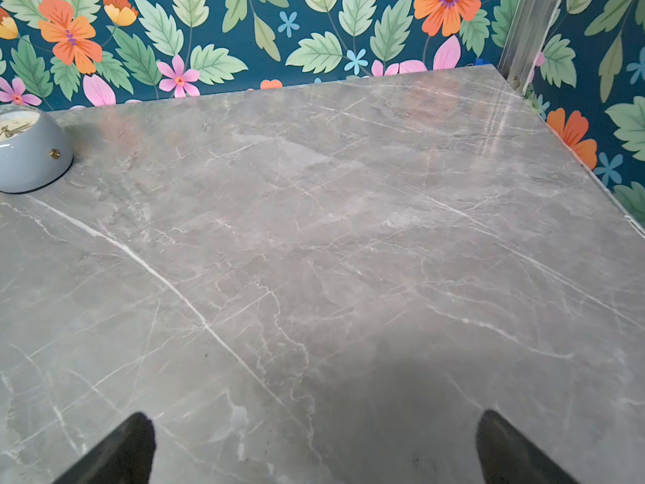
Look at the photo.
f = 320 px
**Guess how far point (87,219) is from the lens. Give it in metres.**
roughly 0.297 m

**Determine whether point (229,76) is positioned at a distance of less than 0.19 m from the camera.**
no

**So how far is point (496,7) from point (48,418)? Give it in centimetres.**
roughly 55.7 cm

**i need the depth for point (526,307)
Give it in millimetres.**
roughly 218 mm

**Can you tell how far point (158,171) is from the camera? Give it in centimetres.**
roughly 33.8 cm

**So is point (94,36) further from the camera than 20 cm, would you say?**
yes

